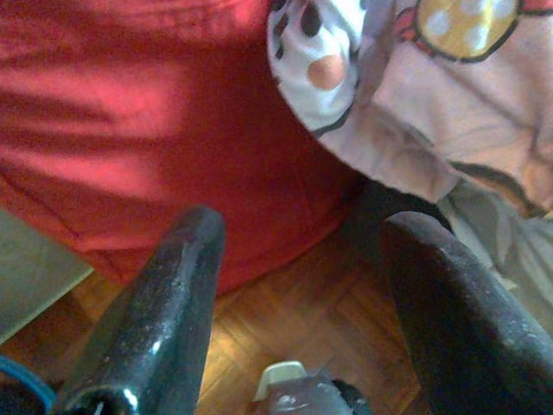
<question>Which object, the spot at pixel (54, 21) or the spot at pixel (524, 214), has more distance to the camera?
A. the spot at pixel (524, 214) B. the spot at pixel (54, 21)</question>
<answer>A.</answer>
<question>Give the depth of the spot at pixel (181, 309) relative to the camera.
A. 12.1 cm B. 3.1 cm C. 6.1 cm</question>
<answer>C.</answer>
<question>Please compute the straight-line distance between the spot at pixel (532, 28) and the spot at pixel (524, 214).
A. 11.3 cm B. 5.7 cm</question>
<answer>A.</answer>
